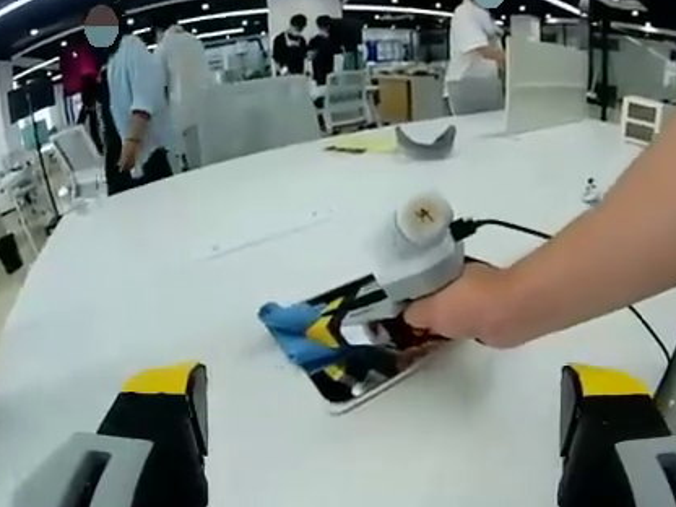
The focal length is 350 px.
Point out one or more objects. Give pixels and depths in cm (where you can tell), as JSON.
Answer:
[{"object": "big white round table", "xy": [226, 291], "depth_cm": 48.2}, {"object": "black cable", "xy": [499, 223]}, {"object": "flat rectangular dark-glass mirror", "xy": [359, 377]}]

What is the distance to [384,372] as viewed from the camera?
1.090 feet

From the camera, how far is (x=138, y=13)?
433.9cm

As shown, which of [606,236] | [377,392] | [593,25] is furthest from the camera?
[593,25]

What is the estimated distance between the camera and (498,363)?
0.321 meters

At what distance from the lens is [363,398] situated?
12.14 inches

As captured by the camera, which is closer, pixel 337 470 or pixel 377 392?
pixel 337 470

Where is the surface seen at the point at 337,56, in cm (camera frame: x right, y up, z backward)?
(-6.0, 238.1, -371.4)

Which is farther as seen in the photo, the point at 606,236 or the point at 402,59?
the point at 402,59

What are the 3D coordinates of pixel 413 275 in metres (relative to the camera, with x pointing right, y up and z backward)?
(0.058, -0.017, -0.263)

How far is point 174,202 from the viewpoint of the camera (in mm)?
824

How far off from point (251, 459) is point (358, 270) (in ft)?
0.998

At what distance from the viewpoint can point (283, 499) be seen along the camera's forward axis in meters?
0.229

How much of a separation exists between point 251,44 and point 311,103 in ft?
16.912

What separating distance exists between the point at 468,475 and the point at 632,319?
0.972 feet

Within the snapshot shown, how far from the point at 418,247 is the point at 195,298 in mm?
353

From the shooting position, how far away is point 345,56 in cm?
373.2

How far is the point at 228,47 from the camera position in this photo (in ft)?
16.670
